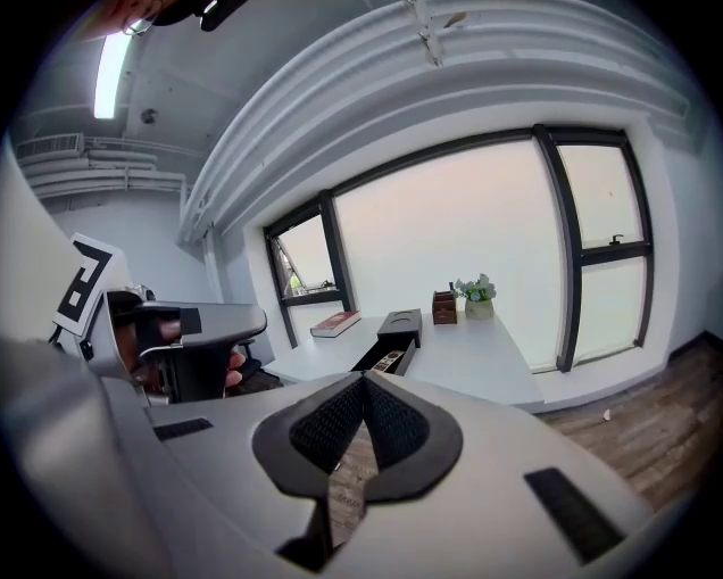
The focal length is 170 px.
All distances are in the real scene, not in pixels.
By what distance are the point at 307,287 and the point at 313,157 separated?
45.64 inches

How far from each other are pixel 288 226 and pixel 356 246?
0.776 m

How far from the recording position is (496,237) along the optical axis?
89.4 centimetres

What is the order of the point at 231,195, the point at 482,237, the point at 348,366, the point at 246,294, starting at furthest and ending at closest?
the point at 246,294, the point at 231,195, the point at 482,237, the point at 348,366

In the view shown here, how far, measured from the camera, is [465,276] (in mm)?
1035

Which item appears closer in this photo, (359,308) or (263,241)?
(359,308)

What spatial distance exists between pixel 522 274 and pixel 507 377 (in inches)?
37.13

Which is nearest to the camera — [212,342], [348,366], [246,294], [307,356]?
[212,342]

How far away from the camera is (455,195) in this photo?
0.955 metres

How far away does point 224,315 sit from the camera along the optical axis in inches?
4.36

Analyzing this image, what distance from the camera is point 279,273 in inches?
70.91

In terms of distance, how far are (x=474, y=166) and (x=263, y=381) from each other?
288.8 cm

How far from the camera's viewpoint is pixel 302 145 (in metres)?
0.966

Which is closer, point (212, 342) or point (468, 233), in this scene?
point (212, 342)

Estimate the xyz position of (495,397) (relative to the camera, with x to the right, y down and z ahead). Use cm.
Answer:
(27.2, 22.2, 26.1)

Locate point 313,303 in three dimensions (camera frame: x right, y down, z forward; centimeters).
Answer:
(-46.6, 13.2, 161.8)

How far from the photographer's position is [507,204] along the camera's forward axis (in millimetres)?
812

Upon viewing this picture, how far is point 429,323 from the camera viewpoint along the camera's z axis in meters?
0.731

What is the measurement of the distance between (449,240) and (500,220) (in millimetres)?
364

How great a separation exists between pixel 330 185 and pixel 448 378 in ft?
4.774

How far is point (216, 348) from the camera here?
0.111 metres

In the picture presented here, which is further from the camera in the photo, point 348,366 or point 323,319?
point 323,319

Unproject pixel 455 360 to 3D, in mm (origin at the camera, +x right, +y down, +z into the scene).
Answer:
(268, 203, 434)
